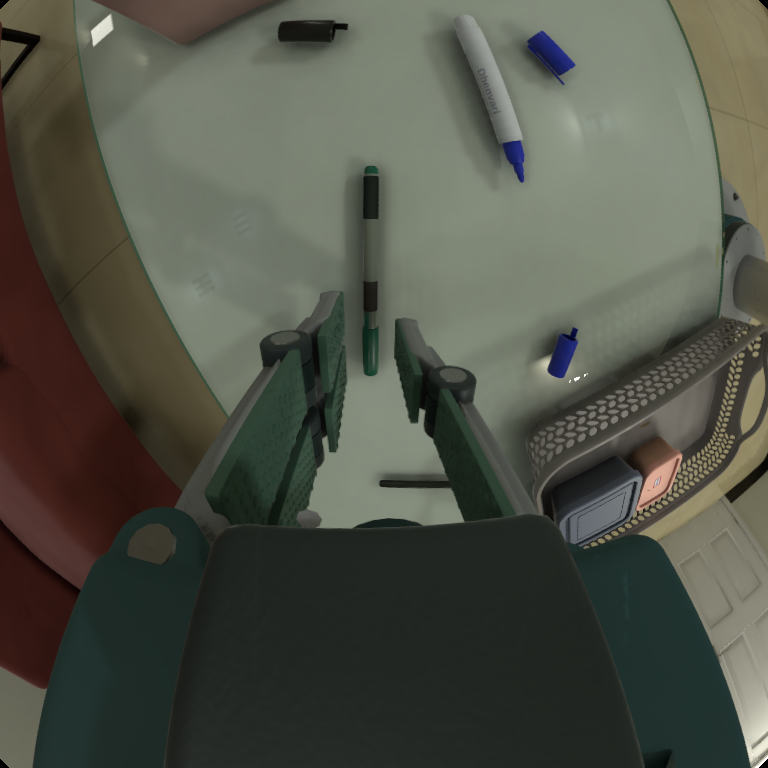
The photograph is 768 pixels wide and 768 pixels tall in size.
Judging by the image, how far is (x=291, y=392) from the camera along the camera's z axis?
10.1 centimetres

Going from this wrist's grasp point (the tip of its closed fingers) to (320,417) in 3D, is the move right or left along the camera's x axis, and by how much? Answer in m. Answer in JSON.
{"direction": "left", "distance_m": 0.023}

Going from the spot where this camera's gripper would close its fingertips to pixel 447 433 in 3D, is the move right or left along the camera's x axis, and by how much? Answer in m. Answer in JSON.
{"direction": "right", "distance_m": 0.030}

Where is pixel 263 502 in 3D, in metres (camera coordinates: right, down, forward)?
(-0.031, 0.031, 0.077)

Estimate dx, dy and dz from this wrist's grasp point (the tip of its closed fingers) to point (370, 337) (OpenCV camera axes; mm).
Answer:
(-2, -15, 39)

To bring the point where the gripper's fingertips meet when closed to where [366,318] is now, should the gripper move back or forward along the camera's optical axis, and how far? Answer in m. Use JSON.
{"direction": "forward", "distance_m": 0.031}

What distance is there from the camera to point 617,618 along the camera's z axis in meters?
0.029

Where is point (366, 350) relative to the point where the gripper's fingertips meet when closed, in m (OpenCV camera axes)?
(-0.004, -0.007, 0.043)

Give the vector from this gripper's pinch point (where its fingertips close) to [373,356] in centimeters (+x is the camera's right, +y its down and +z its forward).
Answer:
(0.0, -0.3, 4.7)

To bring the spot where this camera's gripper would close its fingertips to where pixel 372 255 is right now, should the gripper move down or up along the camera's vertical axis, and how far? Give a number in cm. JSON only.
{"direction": "up", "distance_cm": 6.3}

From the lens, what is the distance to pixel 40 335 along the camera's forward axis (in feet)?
1.147

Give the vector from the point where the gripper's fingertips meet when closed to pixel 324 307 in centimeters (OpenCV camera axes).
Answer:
(-2.1, -2.1, -2.6)

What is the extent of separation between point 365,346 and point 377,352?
0.036 feet

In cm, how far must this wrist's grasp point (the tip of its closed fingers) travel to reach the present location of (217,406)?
70.8

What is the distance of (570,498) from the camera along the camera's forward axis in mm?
295

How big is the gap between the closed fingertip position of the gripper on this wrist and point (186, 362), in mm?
686

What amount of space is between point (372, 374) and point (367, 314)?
0.045 meters

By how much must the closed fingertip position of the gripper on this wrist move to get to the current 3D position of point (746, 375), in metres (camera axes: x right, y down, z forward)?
(0.445, 0.005, 0.037)

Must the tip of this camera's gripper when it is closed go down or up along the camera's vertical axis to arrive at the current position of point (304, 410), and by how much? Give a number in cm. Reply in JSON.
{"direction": "down", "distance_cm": 2.6}
